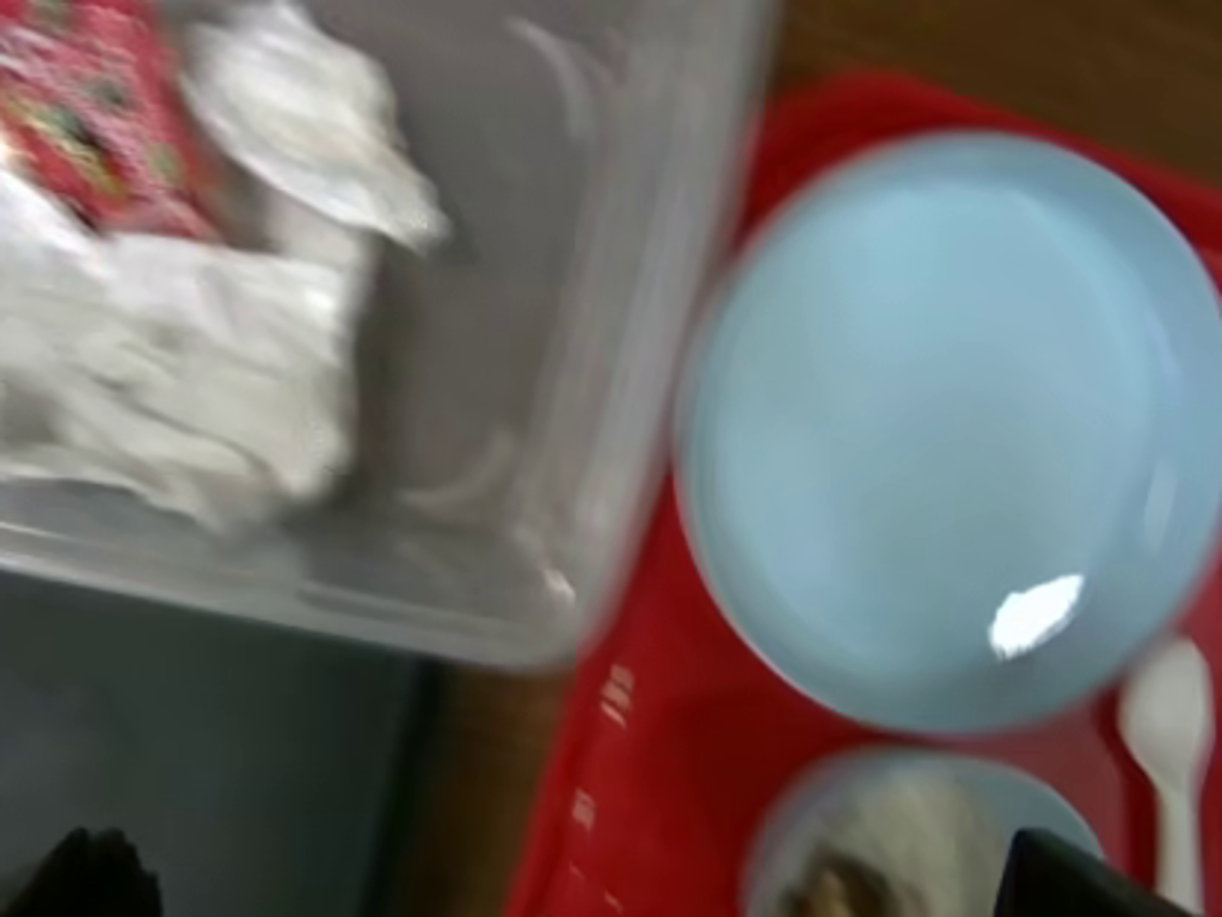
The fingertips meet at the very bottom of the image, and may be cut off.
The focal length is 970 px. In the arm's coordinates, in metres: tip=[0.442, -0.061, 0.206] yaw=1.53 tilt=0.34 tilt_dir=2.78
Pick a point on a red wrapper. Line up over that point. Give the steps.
Red wrapper: pixel (72, 69)
Spot straight below the gripper: (510, 616)
Offset right in the image ≈ -0.109 m
Offset up in the image ≈ 0.131 m
Image right, in the arm's axes = (cos(yaw), sin(yaw)) = (cos(1.53), sin(1.53)) = (0.041, 0.999)
Image up, in the arm's axes = (-sin(yaw), cos(yaw)) = (-0.999, 0.041)
Move = offset right · image right + offset up · image up = -0.109 · (0.041, 0.999) + 0.131 · (-0.999, 0.041) = (-0.135, -0.104) m
Target = tip + move = (0.442, -0.061) + (-0.135, -0.104) = (0.307, -0.165) m
Length of the move = √((-0.135)² + (-0.104)²) = 0.170 m
Lined up before the move (within 0.02 m)? 0.170 ≥ 0.02, so no
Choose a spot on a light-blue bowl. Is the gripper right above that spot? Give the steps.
Light-blue bowl: pixel (962, 428)
Spot straight below the gripper: (510, 616)
Offset right in the image ≈ 0.152 m
Offset up in the image ≈ 0.041 m
Image right, in the arm's axes = (cos(yaw), sin(yaw)) = (cos(1.53), sin(1.53)) = (0.041, 0.999)
Image up, in the arm's axes = (-sin(yaw), cos(yaw)) = (-0.999, 0.041)
Move = offset right · image right + offset up · image up = 0.152 · (0.041, 0.999) + 0.041 · (-0.999, 0.041) = (-0.035, 0.154) m
Target = tip + move = (0.442, -0.061) + (-0.035, 0.154) = (0.407, 0.093) m
Length of the move = √((-0.035)² + 0.154²) = 0.158 m
Lined up (within 0.02 m)? 0.158 ≥ 0.02, so no
